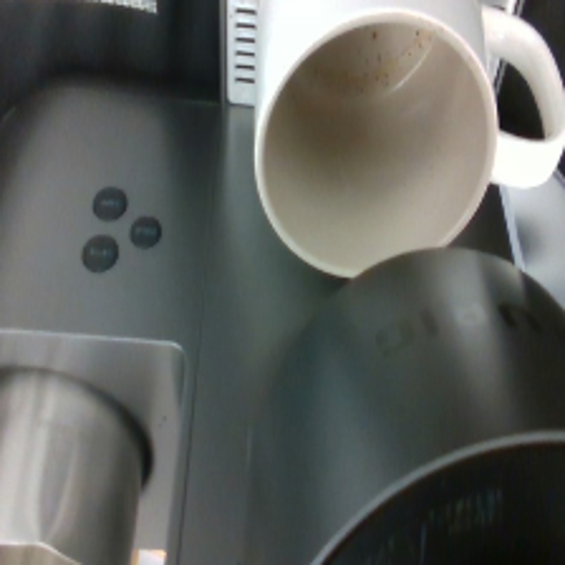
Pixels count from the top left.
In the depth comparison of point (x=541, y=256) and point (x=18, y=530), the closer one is point (x=18, y=530).
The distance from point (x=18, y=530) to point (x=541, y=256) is 27.0 cm.
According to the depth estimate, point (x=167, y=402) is 29.0 cm from the camera.
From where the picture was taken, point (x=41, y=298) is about 27.4 cm away.
